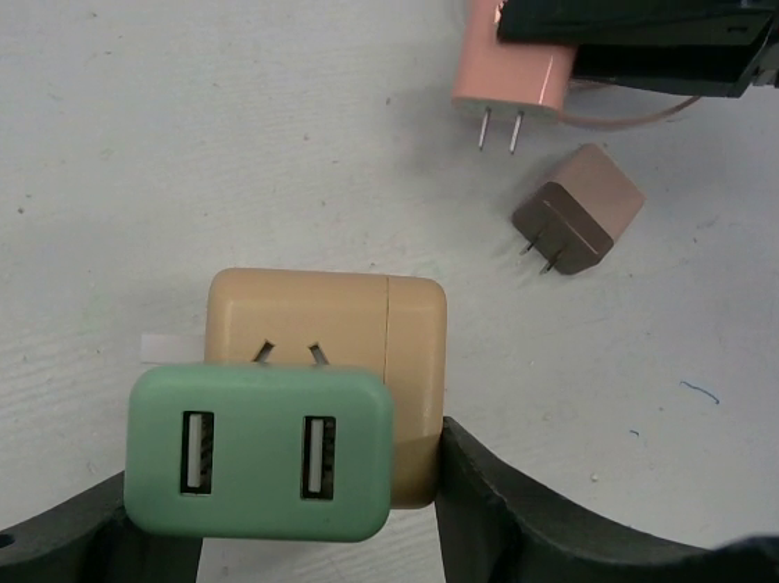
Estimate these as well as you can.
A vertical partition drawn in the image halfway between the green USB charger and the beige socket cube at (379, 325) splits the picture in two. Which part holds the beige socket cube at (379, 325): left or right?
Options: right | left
right
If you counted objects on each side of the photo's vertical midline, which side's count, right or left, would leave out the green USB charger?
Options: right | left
right
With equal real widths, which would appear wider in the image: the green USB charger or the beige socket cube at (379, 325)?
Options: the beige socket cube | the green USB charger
the green USB charger
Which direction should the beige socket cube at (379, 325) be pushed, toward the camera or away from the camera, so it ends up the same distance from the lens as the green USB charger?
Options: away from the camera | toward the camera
toward the camera
